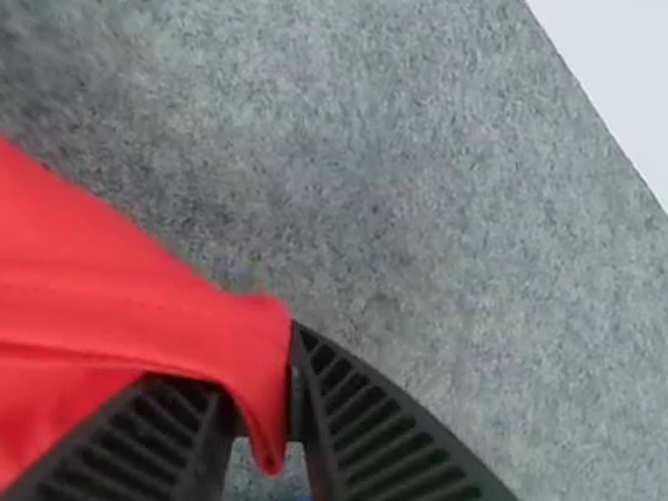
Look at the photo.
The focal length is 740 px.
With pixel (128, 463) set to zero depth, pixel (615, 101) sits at 313 mm.
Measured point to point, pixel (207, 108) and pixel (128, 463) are 224 mm apart.
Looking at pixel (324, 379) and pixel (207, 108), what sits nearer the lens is pixel (324, 379).
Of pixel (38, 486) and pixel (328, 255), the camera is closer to pixel (38, 486).
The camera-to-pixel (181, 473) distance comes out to 98 mm.
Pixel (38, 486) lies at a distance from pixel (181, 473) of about 18 mm.
